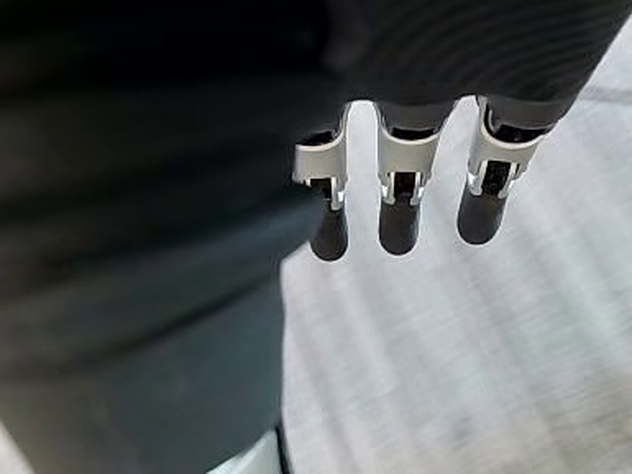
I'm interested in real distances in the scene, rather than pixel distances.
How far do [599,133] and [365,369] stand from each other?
381 millimetres

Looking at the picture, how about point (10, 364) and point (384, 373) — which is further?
point (384, 373)

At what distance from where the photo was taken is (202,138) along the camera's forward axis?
0.056 meters

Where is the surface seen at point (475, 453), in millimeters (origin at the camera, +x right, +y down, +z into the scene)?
(176, 240, 517)

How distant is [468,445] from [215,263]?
54.7cm

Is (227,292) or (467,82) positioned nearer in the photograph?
(227,292)

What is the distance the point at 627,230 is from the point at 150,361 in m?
0.572

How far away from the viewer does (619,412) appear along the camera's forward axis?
1.551ft

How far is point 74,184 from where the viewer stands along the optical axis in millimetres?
52

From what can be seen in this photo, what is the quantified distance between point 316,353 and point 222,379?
572mm

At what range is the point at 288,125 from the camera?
6.3cm

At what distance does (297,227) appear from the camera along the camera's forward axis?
0.225ft

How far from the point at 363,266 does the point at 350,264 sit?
18mm

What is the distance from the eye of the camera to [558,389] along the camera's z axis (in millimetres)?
500

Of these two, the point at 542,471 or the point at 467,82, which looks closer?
the point at 467,82

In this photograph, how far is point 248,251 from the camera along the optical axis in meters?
0.064

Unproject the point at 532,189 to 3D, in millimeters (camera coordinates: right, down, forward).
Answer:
(249, -54, 558)

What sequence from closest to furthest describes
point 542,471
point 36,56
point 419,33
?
point 36,56
point 419,33
point 542,471

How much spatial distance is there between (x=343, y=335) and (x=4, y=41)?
58.7 centimetres

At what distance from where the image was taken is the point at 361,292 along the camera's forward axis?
2.016ft

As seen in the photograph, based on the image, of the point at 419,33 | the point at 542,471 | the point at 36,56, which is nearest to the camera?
the point at 36,56

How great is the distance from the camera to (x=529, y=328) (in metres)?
0.526

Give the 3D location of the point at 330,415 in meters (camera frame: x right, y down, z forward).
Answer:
(0.019, 0.222, 0.599)
